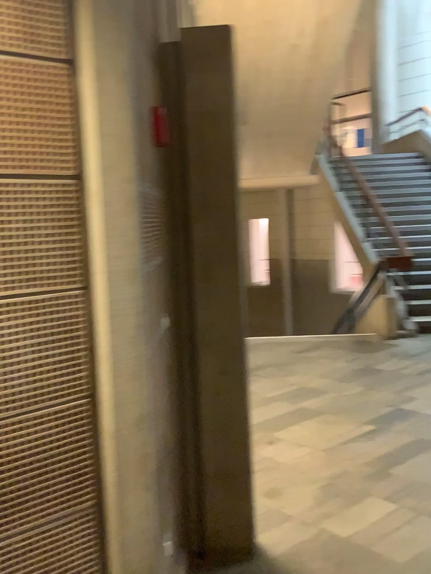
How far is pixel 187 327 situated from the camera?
262cm

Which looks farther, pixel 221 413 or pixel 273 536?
pixel 273 536

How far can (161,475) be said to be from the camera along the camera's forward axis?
2082mm

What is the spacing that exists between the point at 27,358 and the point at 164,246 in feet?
4.37

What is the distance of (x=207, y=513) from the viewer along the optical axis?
2674 millimetres

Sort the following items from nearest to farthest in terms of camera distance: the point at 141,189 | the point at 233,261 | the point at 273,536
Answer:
the point at 141,189 → the point at 233,261 → the point at 273,536

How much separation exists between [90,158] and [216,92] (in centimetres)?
125

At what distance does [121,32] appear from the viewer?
144cm

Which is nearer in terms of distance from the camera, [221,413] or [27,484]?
[27,484]

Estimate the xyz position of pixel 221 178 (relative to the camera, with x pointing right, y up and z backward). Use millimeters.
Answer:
(27, 452, -2516)

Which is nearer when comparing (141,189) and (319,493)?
(141,189)

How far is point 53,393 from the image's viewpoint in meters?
1.35

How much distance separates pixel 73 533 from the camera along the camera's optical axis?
4.62ft

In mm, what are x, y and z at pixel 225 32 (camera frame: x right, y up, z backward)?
(40, 1075, -2525)

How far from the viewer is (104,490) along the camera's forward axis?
1.45 m

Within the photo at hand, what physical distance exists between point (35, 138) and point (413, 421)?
368cm

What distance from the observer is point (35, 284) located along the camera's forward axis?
4.30ft

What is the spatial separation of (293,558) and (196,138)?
72.0 inches

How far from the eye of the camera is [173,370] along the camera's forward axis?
8.70 feet

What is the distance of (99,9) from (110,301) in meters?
0.66

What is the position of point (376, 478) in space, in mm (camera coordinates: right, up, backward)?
(880, -1049, -3405)

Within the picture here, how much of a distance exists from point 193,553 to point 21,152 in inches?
80.7

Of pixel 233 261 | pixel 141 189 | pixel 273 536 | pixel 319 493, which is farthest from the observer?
pixel 319 493
